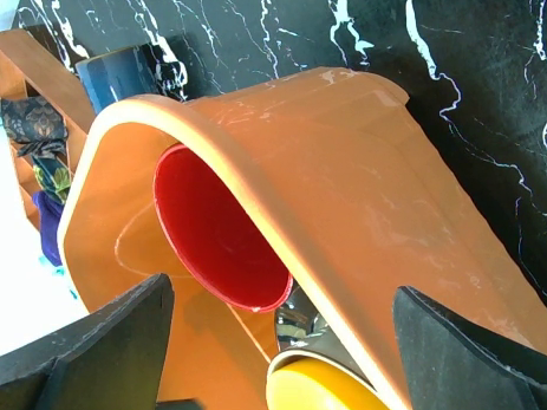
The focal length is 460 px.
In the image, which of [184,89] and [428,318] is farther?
[184,89]

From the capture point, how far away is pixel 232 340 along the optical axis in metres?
0.423

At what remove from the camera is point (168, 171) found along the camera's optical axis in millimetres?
266

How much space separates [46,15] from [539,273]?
1.914 feet

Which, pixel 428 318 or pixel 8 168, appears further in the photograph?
pixel 8 168

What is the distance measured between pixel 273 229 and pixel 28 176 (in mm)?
722

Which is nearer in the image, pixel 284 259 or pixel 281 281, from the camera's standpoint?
pixel 284 259

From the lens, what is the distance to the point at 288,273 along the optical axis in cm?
25.4

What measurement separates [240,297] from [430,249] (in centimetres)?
11.5

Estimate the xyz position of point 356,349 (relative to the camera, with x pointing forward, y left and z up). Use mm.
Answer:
(164, -30, -52)

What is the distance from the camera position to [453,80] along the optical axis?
0.272 meters

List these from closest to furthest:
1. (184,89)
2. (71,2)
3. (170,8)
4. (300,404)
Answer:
1. (300,404)
2. (170,8)
3. (184,89)
4. (71,2)

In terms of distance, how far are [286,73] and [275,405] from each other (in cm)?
24.4

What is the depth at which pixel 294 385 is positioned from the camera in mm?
291

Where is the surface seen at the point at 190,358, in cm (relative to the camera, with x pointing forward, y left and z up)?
(40.0, 7.3, -13.5)

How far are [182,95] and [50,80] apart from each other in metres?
0.213

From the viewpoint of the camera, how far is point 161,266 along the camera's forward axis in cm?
41.4

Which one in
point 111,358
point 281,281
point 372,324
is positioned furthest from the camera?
point 281,281

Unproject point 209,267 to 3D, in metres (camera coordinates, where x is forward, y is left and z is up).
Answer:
(0.291, 0.040, -0.040)

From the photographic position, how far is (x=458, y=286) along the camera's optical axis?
22.0 centimetres

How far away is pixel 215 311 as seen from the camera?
427 millimetres

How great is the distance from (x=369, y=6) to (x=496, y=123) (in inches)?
4.12

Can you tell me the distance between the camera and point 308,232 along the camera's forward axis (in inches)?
6.80
